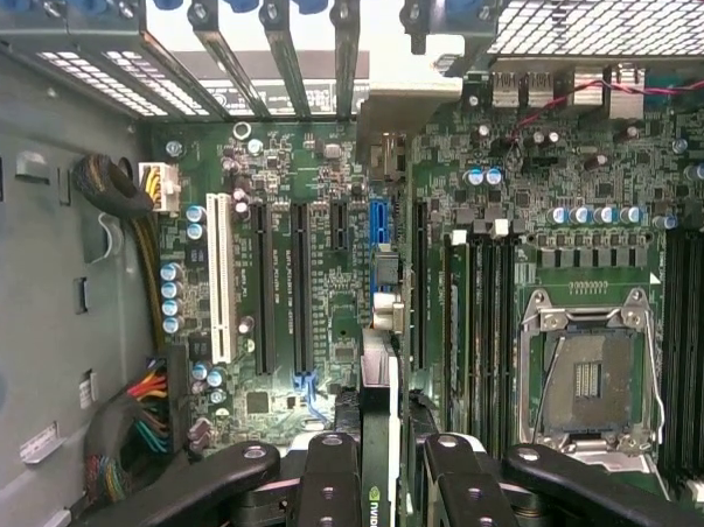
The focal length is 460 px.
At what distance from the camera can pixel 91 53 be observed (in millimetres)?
144

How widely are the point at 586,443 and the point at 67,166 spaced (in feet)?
0.938

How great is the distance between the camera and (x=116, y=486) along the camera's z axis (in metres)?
0.181

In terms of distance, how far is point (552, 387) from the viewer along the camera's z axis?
251 mm

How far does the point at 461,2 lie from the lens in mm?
125

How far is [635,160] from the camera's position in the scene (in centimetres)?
24.5

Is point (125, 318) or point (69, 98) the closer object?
point (69, 98)

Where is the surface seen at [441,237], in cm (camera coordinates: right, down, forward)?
(4.8, -1.4, 24.5)

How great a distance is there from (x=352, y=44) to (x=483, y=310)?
0.157 metres

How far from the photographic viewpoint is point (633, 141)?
244mm

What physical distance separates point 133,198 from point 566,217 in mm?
209

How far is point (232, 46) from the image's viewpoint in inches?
5.71

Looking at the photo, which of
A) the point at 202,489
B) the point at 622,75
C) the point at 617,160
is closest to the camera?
the point at 202,489

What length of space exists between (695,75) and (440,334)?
0.601 feet

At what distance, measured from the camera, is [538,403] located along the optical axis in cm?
25.2

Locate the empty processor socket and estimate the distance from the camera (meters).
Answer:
[589, 379], 0.251 meters

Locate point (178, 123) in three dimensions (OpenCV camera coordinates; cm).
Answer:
(-8.9, -7.2, 23.7)
